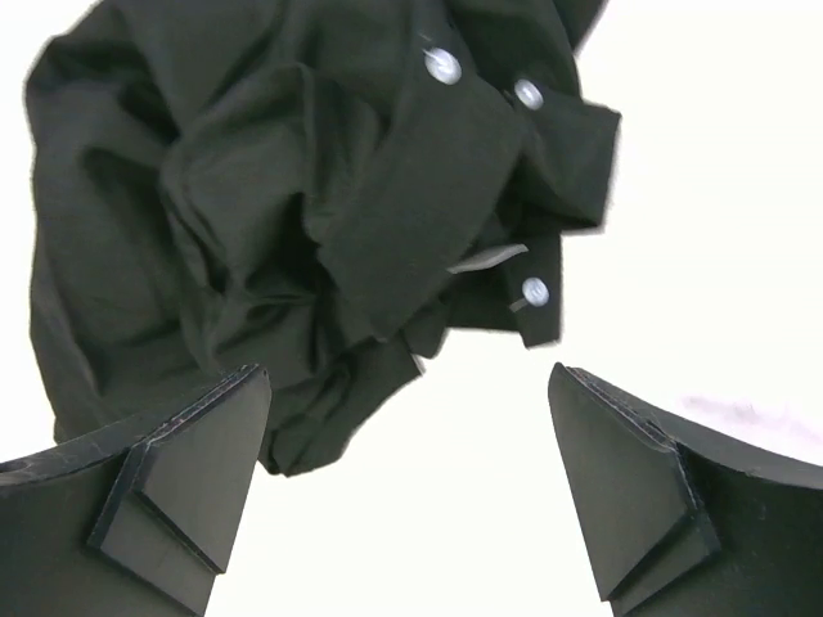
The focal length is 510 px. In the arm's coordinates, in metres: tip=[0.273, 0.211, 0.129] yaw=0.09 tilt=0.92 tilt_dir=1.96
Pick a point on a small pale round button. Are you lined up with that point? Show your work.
Small pale round button: pixel (535, 292)
Where the gripper would land if it went straight down: (490, 340)
Error right in the image ≈ 0.027 m
Error up in the image ≈ 0.026 m
Image right, in the arm's axes = (cos(yaw), sin(yaw)) = (cos(0.09), sin(0.09)) = (0.996, 0.090)
Image up, in the arm's axes = (-sin(yaw), cos(yaw)) = (-0.090, 0.996)
Move = error right · image right + error up · image up = 0.027 · (0.996, 0.090) + 0.026 · (-0.090, 0.996) = (0.025, 0.028) m
Goal = tip + move = (0.273, 0.211) + (0.025, 0.028) = (0.298, 0.239) m
Length of the move = √(0.025² + 0.028²) = 0.038 m
Lined up (within 0.02 m)? 0.038 ≥ 0.02, so no
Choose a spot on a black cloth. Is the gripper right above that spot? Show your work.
Black cloth: pixel (264, 189)
Where the gripper would land if it went straight down: (490, 340)
Error right in the image ≈ -0.071 m
Error up in the image ≈ 0.065 m
Image right, in the arm's axes = (cos(yaw), sin(yaw)) = (cos(0.09), sin(0.09)) = (0.996, 0.090)
Image up, in the arm's axes = (-sin(yaw), cos(yaw)) = (-0.090, 0.996)
Move = error right · image right + error up · image up = -0.071 · (0.996, 0.090) + 0.065 · (-0.090, 0.996) = (-0.077, 0.058) m
Goal = tip + move = (0.273, 0.211) + (-0.077, 0.058) = (0.196, 0.269) m
Length of the move = √((-0.077)² + 0.058²) = 0.096 m
Lined up (within 0.02 m)? 0.096 ≥ 0.02, so no
